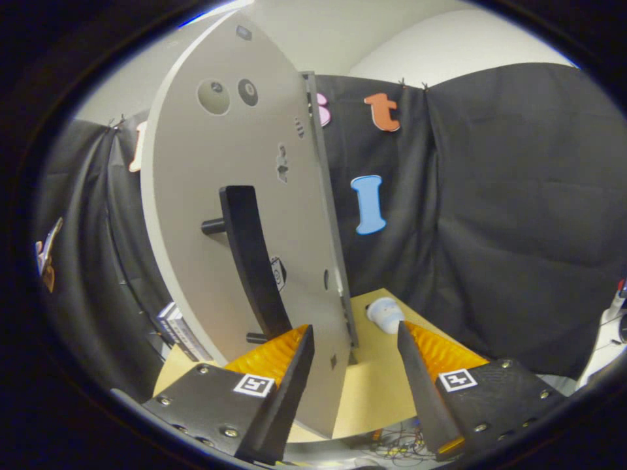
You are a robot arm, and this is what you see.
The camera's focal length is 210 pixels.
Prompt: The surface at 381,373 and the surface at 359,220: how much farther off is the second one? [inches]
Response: about 23.9 inches

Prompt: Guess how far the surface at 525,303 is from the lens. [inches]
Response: about 23.4 inches

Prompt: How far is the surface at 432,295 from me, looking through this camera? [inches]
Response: about 50.8 inches

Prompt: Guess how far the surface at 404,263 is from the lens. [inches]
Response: about 47.8 inches

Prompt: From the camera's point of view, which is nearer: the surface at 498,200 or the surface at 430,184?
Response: the surface at 498,200

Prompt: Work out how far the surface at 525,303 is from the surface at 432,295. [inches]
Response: about 28.6 inches

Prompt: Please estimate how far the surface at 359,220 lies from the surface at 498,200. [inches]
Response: about 29.0 inches

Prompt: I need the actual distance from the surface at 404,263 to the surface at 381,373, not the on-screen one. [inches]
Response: about 33.8 inches

